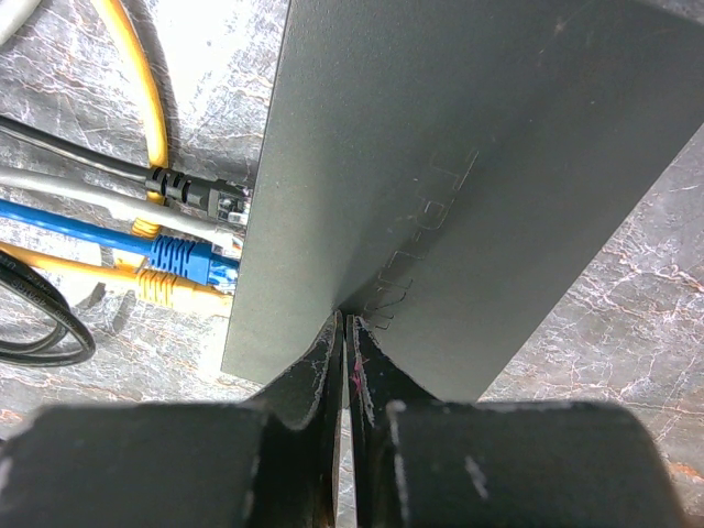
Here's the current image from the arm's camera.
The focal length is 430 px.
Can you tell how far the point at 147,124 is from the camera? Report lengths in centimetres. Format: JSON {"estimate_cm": 14}
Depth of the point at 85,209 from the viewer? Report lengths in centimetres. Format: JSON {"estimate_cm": 17}
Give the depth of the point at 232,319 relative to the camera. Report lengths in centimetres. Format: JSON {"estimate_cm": 16}
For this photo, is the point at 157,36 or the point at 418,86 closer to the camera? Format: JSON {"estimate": "point at 418,86"}
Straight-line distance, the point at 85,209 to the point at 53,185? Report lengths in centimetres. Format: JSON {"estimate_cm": 2}
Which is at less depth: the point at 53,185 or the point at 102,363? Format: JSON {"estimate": "point at 53,185"}
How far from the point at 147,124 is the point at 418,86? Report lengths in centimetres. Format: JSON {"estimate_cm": 9}
